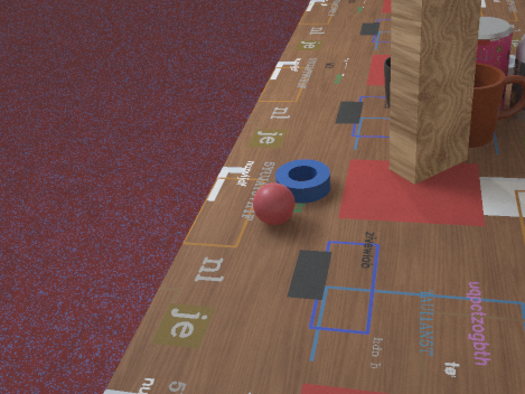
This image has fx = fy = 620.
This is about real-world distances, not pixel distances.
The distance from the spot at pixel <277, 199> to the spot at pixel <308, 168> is 9.6 centimeters.
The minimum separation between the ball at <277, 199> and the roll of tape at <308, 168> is 1.5 centimeters.
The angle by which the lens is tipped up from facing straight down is 56 degrees.
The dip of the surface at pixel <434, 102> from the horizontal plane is 90 degrees.
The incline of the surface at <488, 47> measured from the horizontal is 90 degrees.
